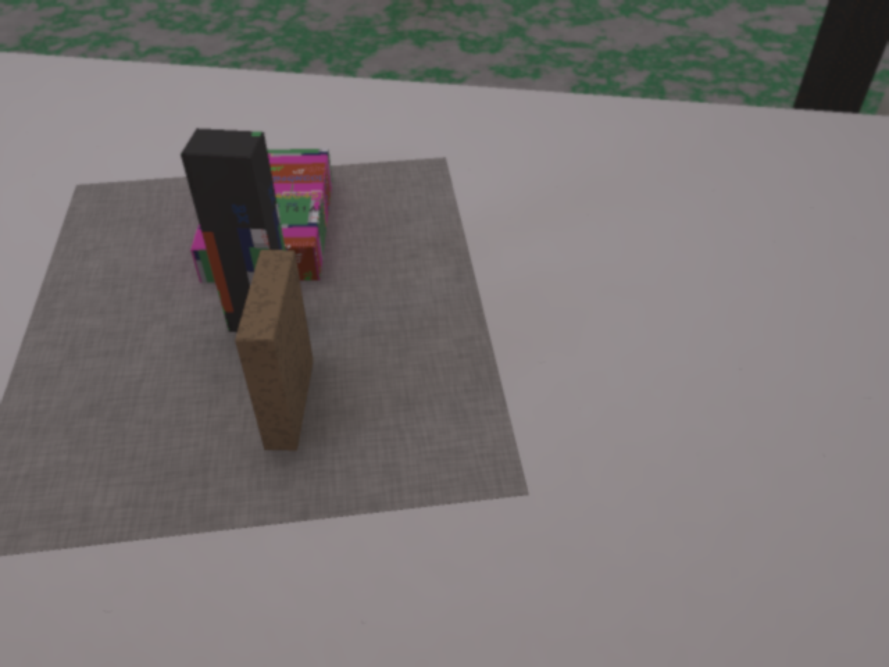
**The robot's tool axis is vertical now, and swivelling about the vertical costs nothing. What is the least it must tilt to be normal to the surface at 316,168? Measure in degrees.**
0

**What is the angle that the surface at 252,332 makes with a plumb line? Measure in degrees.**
88

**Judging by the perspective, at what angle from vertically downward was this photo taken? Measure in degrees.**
45

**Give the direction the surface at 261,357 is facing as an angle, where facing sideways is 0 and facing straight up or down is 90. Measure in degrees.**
0

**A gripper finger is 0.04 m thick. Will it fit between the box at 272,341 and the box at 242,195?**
No

